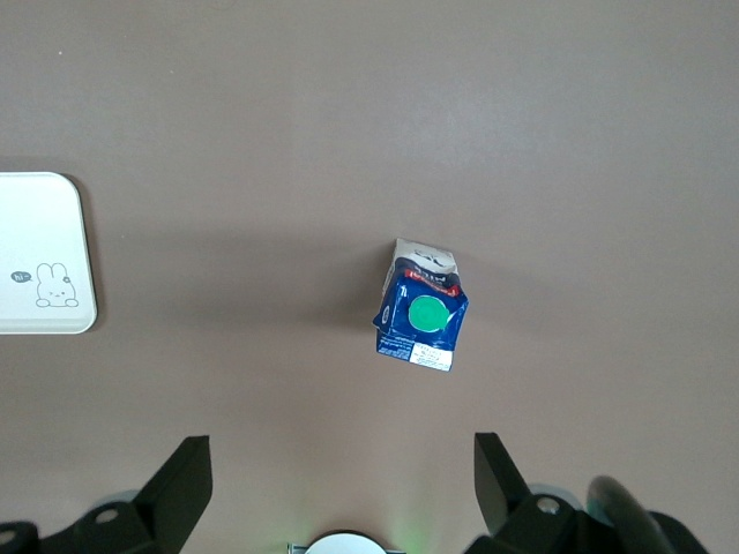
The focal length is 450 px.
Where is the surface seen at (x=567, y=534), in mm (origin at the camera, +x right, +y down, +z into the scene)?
(42, 55, 96)

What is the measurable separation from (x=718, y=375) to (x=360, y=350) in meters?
0.504

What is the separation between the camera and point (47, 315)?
62.0 centimetres

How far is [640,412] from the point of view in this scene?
0.637 metres

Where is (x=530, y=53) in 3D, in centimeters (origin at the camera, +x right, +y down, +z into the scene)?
(19.1, -27.1, 53.4)

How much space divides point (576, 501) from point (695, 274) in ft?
1.220

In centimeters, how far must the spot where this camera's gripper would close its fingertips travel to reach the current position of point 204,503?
5.0

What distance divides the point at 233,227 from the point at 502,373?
42.0 centimetres

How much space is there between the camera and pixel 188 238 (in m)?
0.595

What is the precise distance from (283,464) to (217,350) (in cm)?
20.2

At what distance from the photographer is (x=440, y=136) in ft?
1.832

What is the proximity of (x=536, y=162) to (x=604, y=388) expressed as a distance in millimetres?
334

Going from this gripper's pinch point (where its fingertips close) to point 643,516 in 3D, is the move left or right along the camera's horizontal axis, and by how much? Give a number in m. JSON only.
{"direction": "right", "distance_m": 0.072}

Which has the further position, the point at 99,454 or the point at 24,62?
the point at 99,454

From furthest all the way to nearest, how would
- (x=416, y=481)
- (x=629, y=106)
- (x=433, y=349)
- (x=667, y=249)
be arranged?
(x=416, y=481) → (x=667, y=249) → (x=629, y=106) → (x=433, y=349)

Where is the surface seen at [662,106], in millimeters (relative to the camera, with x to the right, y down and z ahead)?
(356, -212, 543)

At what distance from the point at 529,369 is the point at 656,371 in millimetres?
178

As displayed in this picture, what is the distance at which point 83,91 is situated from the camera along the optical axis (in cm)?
55.6

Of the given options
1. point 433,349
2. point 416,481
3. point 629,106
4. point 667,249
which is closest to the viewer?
point 433,349

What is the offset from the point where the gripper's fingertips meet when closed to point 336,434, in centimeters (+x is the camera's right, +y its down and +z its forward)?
(-4.2, 17.0, 49.3)

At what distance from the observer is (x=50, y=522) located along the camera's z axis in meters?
0.706

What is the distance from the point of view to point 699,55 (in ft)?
1.737

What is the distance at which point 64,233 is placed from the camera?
59.2 centimetres

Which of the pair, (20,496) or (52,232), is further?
(20,496)

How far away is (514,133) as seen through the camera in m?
0.555

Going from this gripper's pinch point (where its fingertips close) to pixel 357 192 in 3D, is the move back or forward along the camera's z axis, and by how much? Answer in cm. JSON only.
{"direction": "forward", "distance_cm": 41.3}

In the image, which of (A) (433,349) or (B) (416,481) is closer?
(A) (433,349)
